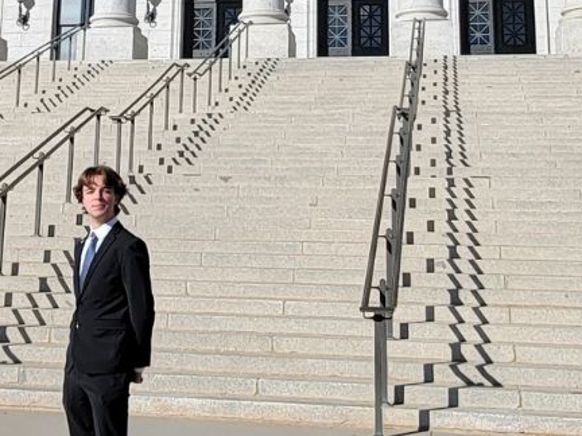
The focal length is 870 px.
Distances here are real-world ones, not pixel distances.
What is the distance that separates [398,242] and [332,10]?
2077cm

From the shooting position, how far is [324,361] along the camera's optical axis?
7.91 m

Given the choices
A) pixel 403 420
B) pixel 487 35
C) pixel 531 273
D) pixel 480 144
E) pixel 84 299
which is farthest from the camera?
pixel 487 35

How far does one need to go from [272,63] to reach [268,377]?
13363mm

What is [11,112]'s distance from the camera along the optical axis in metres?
16.8

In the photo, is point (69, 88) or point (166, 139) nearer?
point (166, 139)

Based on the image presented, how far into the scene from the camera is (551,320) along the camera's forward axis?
8.54 metres

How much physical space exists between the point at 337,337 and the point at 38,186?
4444mm

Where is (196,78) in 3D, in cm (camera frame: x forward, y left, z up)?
(1630, 181, 264)

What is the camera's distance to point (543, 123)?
1503 cm

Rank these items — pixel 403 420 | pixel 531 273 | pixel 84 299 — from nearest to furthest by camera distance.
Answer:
pixel 84 299 < pixel 403 420 < pixel 531 273

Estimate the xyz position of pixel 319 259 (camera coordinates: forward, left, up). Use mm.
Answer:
(9809, -302, -449)

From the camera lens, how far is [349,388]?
7.43 m

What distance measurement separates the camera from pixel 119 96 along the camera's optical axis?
700 inches

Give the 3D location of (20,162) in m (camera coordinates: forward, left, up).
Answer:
(10.52, 3.34, 0.69)

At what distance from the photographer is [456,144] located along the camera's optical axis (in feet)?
45.8

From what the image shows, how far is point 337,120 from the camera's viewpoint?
15.6 m

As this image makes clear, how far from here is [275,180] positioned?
12.4 meters

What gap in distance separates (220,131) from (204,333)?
23.8 feet

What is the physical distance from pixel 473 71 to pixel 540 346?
11.9 metres

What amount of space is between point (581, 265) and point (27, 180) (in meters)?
7.73

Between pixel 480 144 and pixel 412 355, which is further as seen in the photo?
pixel 480 144
